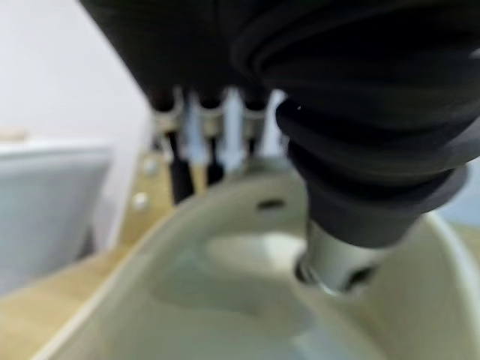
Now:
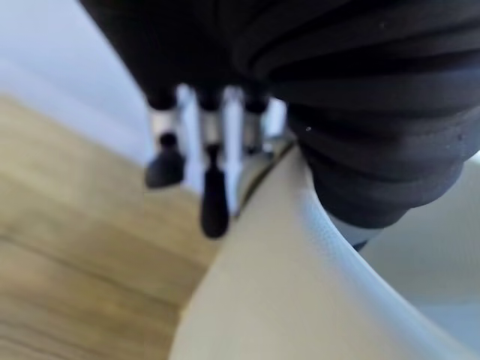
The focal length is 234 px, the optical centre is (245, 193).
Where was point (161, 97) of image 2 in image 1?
on the gripper
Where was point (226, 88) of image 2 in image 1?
on the gripper
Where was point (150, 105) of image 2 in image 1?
on the gripper
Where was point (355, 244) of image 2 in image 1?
on the gripper
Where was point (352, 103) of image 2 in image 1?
on the gripper
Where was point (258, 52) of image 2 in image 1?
on the gripper
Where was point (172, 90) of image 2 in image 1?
on the gripper
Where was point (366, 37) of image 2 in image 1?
on the gripper
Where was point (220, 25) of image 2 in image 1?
on the gripper
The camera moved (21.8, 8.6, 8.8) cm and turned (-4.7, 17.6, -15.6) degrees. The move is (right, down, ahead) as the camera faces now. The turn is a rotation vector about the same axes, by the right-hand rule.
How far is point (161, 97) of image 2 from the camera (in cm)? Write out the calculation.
Same point in image 1: it moves with the camera, so can't triangulate
Depth: about 10.1 cm
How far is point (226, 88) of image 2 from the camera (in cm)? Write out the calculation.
Same point in image 1: it moves with the camera, so can't triangulate
Depth: about 9.8 cm
